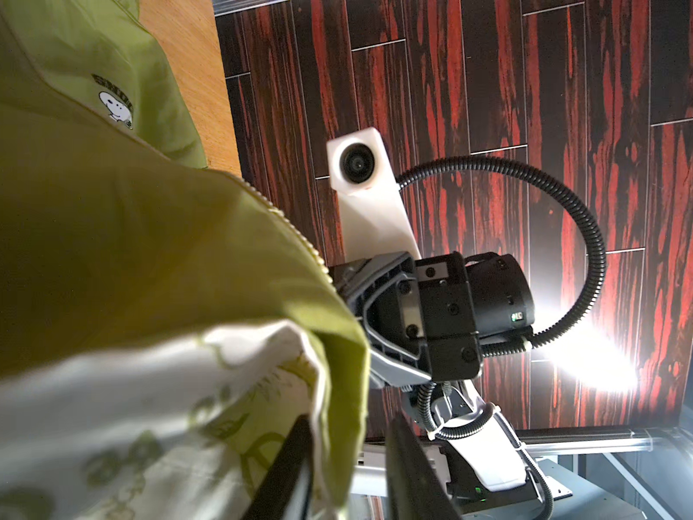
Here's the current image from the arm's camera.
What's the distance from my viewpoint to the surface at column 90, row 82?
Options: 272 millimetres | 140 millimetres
272 millimetres
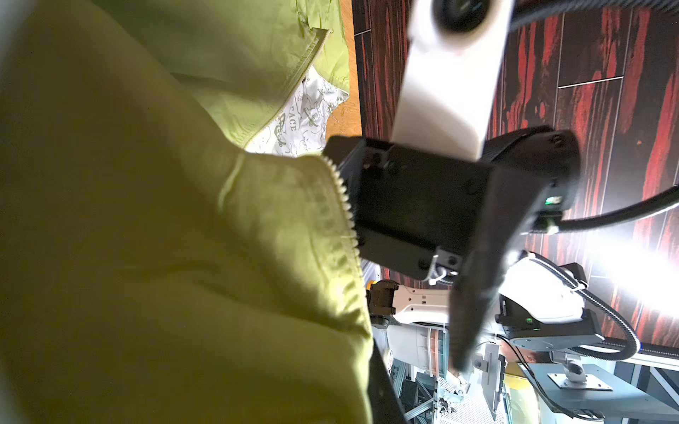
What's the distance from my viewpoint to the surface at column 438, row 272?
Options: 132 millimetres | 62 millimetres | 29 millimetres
132 millimetres
